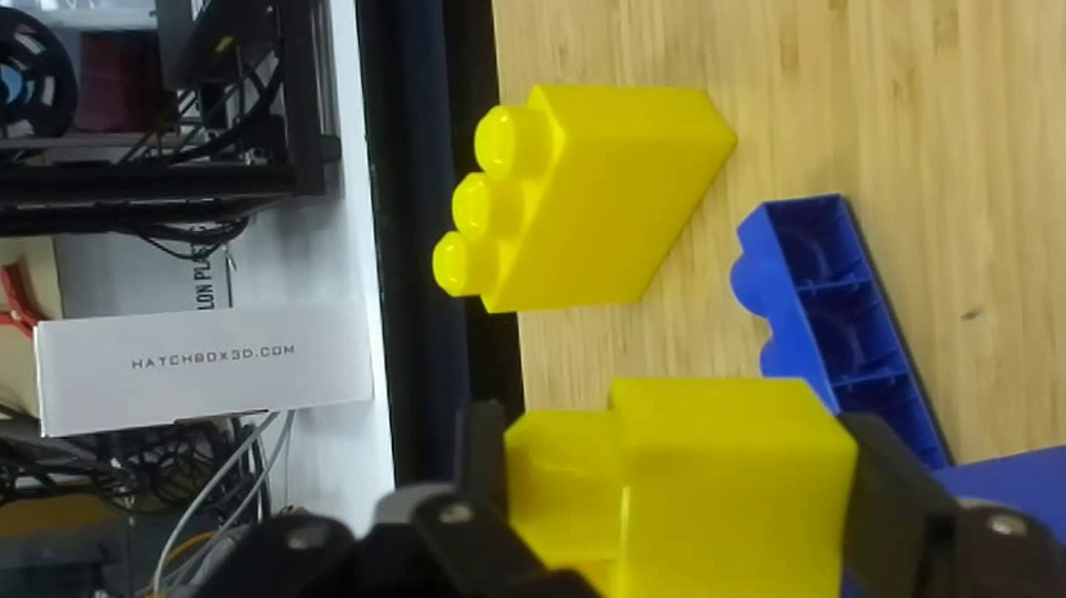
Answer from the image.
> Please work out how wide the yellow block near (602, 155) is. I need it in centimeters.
~10.4 centimeters
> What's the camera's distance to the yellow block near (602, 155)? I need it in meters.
~0.353 meters
